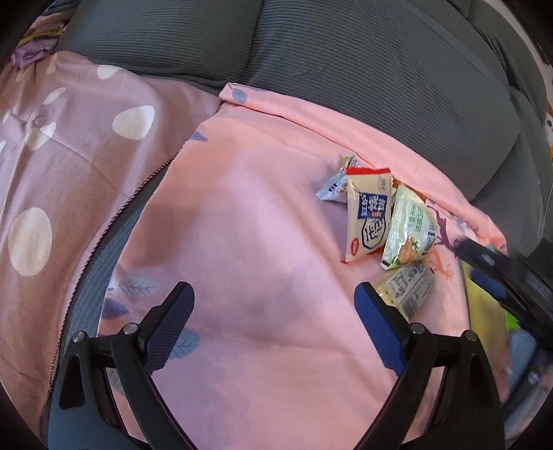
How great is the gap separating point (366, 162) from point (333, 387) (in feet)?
1.07

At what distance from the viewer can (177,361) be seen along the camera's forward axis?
113mm

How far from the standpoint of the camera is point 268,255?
0.18m

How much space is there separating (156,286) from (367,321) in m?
0.14

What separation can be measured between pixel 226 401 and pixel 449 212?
50.8 centimetres

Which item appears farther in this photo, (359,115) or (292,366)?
(359,115)

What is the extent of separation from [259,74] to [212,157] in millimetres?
229

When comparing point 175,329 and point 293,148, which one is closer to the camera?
point 175,329

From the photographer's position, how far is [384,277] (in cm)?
19.8

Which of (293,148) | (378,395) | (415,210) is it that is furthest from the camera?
(293,148)

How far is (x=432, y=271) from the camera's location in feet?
0.77

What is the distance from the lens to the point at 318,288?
0.17 meters

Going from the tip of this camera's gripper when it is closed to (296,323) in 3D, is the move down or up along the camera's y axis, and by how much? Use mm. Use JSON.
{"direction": "down", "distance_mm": 42}

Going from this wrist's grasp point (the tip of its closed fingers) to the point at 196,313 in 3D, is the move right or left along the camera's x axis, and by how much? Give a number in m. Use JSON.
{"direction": "left", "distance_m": 0.057}

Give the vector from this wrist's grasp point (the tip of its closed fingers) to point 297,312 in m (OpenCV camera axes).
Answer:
(0.016, 0.034, 0.031)

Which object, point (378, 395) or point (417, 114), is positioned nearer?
point (378, 395)

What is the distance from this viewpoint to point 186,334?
0.410ft

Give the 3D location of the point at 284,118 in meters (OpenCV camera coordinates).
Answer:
(0.012, -0.176, 0.317)

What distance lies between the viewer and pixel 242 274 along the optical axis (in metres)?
0.17

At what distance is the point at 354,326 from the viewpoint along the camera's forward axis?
165 mm

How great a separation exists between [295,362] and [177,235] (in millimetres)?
138

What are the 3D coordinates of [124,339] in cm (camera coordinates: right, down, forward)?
(-5.8, 4.3, 5.7)

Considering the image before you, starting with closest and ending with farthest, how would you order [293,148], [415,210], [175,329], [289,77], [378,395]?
[175,329], [378,395], [415,210], [293,148], [289,77]

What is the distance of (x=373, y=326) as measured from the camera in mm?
84

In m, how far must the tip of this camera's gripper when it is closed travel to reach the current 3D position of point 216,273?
0.06

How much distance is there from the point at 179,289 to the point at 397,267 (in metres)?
0.21

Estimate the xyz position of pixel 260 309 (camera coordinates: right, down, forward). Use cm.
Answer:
(-1.3, 6.4, 15.4)
